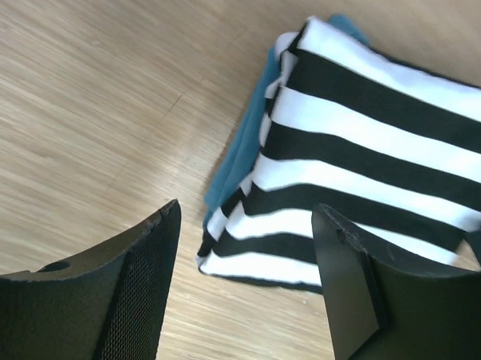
- The gripper tips — how far from the striped fabric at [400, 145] in centimeters? Round it. Digits only.
= 12
